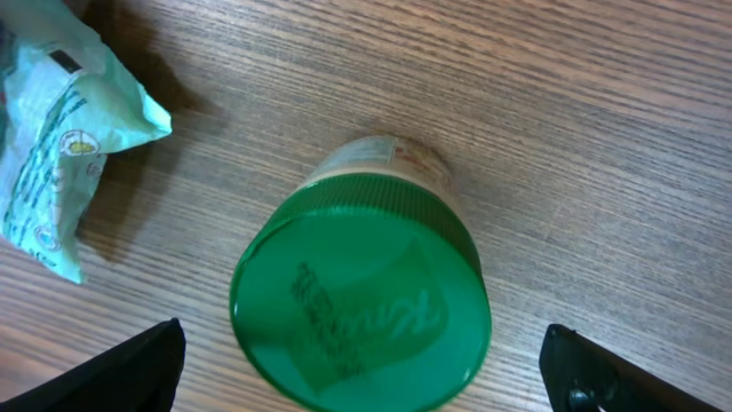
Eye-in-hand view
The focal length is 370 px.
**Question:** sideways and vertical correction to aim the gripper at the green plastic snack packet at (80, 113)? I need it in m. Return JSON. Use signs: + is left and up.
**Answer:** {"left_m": 0.102, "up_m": 0.046}

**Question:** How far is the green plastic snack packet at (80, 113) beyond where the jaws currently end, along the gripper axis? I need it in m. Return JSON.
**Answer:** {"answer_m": 0.062}

